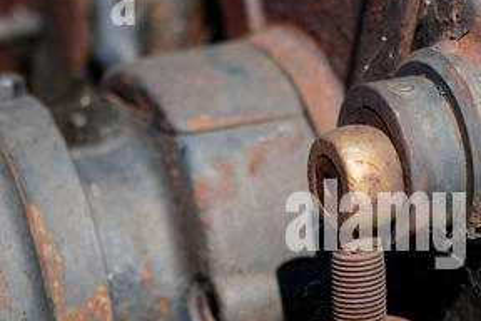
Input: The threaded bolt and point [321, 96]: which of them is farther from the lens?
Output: point [321, 96]
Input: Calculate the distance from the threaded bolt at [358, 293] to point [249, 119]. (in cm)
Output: 19.3
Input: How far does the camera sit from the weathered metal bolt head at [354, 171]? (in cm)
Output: 76.8
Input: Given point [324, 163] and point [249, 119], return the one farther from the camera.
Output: point [249, 119]
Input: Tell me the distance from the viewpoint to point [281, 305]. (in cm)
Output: 91.0
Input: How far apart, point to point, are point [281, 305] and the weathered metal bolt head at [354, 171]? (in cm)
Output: 16.8
